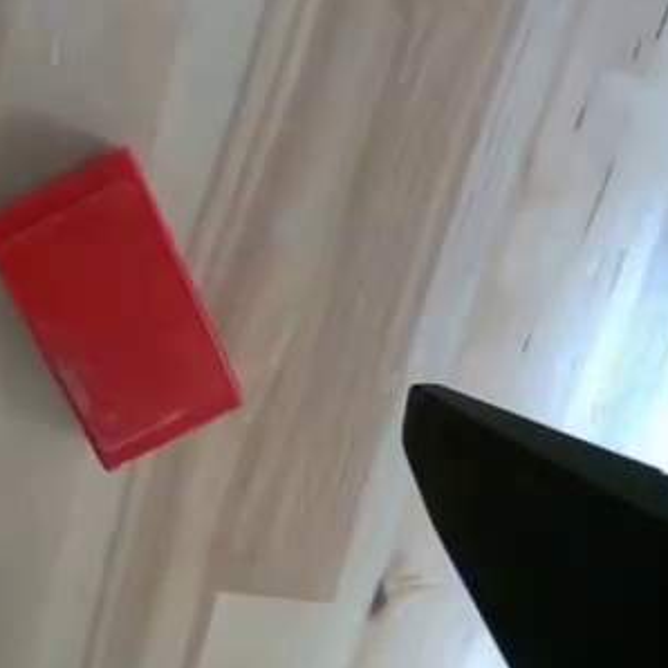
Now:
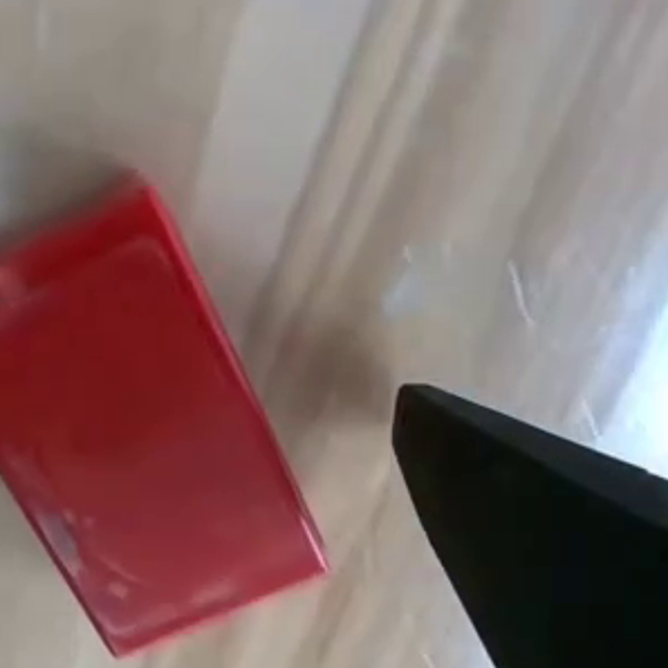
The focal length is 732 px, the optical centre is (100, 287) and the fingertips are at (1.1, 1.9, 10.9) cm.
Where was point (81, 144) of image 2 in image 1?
[79, 125]
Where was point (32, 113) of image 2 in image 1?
[48, 105]
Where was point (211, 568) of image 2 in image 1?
[171, 401]
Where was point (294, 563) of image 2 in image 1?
[224, 398]
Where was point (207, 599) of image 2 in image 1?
[170, 421]
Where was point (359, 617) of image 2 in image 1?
[270, 451]
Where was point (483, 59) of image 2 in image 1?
[321, 79]
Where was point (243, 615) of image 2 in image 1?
[193, 440]
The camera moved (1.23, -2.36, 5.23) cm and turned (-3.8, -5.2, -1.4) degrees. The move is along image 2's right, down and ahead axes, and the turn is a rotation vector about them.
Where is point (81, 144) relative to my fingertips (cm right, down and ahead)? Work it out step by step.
In image 1: (79, 125)
Lens distortion: small
Without the rotation = (79, 125) rotated by (3.8, 5.2, 1.4) degrees = (150, 73)
Shift in y = 73 - 144 = -71 px
Pixels from centre = 73 - 287 = -214 px
Depth = (focal length * move down - pixels from centre * move ahead) / shift = (732 * (-2.36) - (-214) * 5.23) / (-71) = (-1727.52 - (-1119.22)) / (-71) = -608.3 / (-71) = 8.6 cm
Right of the camera = (x - centre x) * depth / focal length = (81 - 100) * 8.6 / 732 = -0.2 cm
Down from the camera = (y - centre y) * depth / focal length = (144 - 287) * 8.6 / 732 = -1.7 cm
From the fingertips = (right, down, depth) - fingertips = (-0.2, -1.7, 8.6) - (1.1, 1.9, 10.9) = (-1.3, -3.6, -2.3) cm
Between the fingers? no
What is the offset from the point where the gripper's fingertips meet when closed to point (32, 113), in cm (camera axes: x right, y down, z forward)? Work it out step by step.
In image 1: (48, 105)
Lens distortion: small
Without the rotation = (48, 105) rotated by (3.8, 5.2, 1.4) degrees = (119, 52)
Shift in x = 119 - 32 = 87 px
Pixels from centre = 119 - 100 = 19 px
Depth = (focal length * move right - pixels from centre * move ahead) / shift = (732 * 1.23 - 19 * 5.23) / 87 = (900.36 - 99.37) / 87 = 800.99 / 87 = 9.2 cm
Right of the camera = (x - centre x) * depth / focal length = (32 - 100) * 9.2 / 732 = -0.9 cm
Down from the camera = (y - centre y) * depth / focal length = (113 - 287) * 9.2 / 732 = -2.2 cm
From the fingertips = (right, down, depth) - fingertips = (-0.9, -2.2, 9.2) - (1.1, 1.9, 10.9) = (-2.0, -4.1, -1.7) cm
Between the fingers? no
